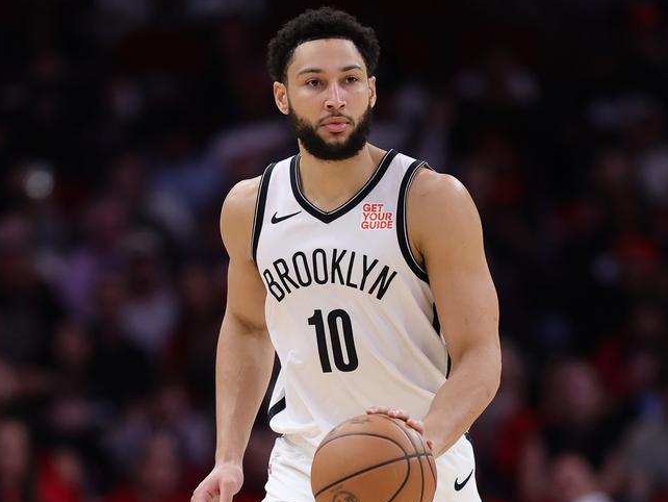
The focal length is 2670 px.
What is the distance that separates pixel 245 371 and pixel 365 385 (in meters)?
1.01

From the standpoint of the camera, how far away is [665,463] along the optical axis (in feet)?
61.4

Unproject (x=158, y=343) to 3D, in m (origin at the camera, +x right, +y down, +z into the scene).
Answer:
(-1.37, 0.72, 20.92)

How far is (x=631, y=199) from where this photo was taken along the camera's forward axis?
2167cm

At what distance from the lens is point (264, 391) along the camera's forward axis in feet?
35.6

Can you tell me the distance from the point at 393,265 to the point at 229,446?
1075 mm

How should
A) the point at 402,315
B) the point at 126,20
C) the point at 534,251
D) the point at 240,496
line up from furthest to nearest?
1. the point at 126,20
2. the point at 534,251
3. the point at 240,496
4. the point at 402,315

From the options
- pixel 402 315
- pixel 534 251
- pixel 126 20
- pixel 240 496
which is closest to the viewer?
pixel 402 315

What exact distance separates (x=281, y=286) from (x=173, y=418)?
30.6ft

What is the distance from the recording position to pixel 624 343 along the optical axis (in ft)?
66.9

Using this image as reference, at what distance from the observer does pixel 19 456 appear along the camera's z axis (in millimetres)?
17624

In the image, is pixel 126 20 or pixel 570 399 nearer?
pixel 570 399

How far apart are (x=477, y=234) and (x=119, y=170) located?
1354cm

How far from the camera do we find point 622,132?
23000mm

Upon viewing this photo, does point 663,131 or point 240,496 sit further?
point 663,131

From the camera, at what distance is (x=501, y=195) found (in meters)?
22.0

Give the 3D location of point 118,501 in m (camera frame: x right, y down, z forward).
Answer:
(-1.48, 1.71, 18.33)

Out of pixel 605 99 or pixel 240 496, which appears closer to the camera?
pixel 240 496

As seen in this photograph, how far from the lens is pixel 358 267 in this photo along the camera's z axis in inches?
383

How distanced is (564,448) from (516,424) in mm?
422

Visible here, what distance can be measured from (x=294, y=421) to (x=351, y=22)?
4.96 feet

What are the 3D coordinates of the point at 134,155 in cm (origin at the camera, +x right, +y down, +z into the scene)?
(-175, -84, 2347)

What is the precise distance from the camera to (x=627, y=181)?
21797mm
